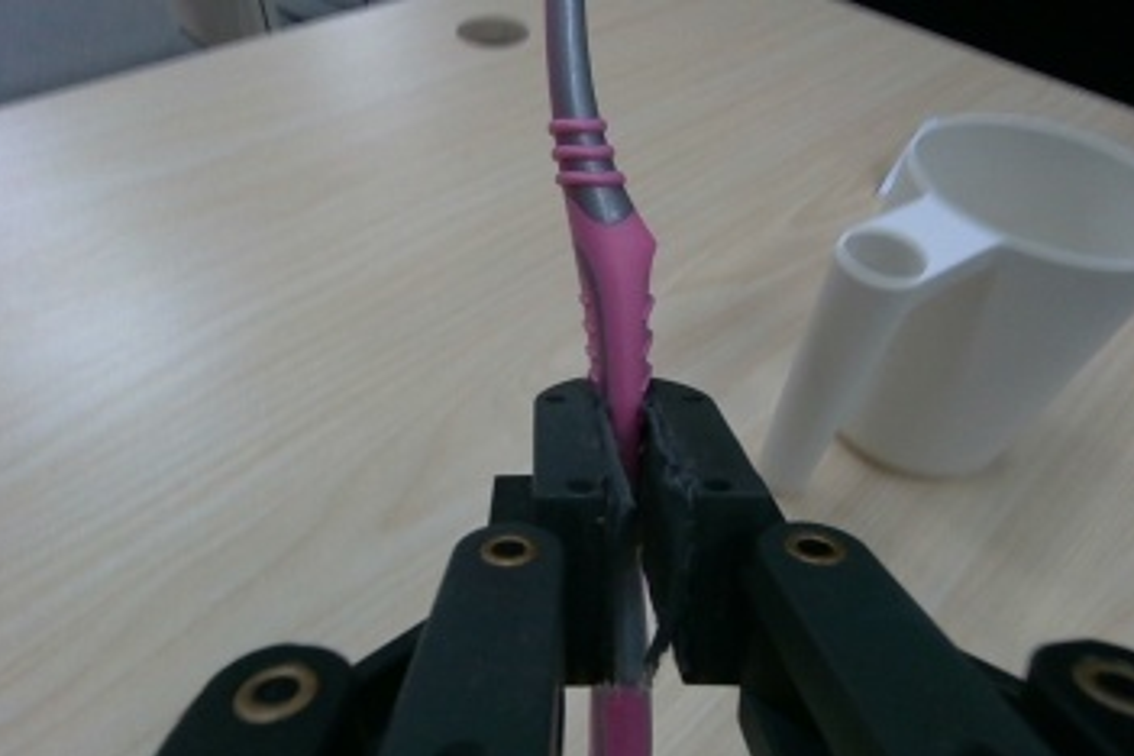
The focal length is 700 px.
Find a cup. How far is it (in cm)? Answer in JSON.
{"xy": [1009, 305], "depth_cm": 18.0}
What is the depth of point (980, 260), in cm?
16.9
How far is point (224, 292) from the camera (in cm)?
28.4
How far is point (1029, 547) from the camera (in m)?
0.228
